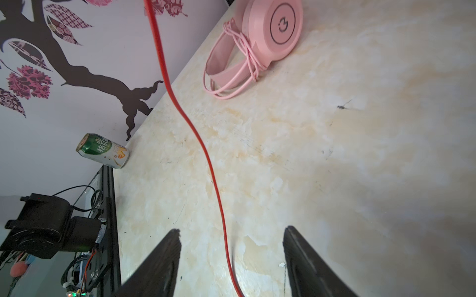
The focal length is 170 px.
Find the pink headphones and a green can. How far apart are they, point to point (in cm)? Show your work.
Pink headphones: pixel (257, 44), depth ~ 26.4 cm
Green can: pixel (103, 151), depth ~ 46.0 cm
Difference in the image plane ~ 43.0 cm
Depth difference = 46.0 - 26.4 = 19.6 cm
Total distance = sqrt(difference in the image plane**2 + depth difference**2) = sqrt(43.0**2 + 19.6**2) = 47.3 cm
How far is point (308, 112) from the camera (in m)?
0.227
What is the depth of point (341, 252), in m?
0.146
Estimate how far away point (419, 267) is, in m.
0.120
